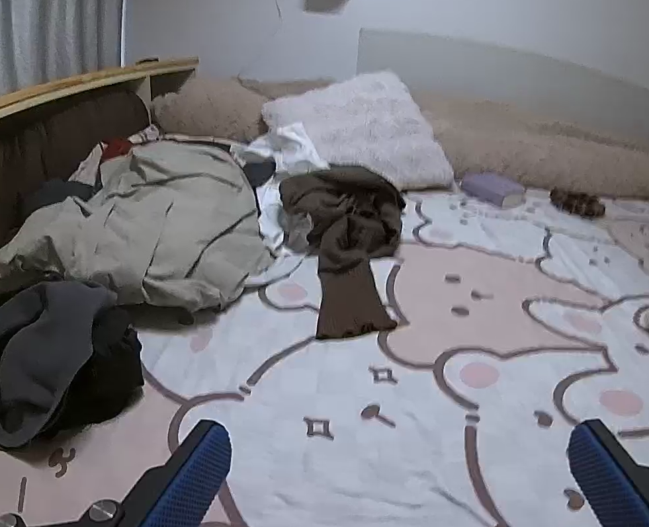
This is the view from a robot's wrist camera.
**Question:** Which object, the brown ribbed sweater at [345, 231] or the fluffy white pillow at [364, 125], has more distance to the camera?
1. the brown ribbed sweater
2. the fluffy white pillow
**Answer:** 2

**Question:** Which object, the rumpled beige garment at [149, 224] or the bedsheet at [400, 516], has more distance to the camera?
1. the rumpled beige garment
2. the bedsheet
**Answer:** 1

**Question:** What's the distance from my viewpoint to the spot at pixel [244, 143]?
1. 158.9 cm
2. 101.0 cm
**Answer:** 2

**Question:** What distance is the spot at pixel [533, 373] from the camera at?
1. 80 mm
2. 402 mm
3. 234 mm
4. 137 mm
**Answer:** 2

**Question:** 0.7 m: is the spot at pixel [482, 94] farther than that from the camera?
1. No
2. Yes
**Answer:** 2

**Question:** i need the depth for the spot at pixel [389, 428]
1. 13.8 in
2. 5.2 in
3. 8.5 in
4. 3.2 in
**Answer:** 1

